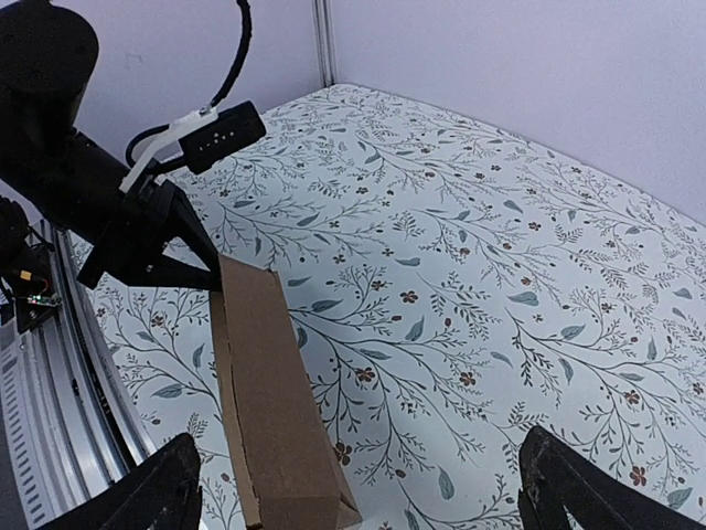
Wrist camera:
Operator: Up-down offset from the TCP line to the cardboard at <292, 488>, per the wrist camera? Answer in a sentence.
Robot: I'd say 65 mm down.
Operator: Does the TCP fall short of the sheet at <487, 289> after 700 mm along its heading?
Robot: No
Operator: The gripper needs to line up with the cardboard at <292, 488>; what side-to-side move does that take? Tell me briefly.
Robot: Roughly 28 mm left.
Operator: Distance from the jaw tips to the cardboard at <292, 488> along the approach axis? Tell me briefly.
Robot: Roughly 28 mm ahead of the tips.
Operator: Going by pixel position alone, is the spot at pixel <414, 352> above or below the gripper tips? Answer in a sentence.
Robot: The spot at pixel <414, 352> appears above the gripper tips in the shot.
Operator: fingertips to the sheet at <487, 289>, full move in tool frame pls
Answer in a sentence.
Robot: Shift 137 mm right, 94 mm down and 263 mm forward.
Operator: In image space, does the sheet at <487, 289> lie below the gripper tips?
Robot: No.
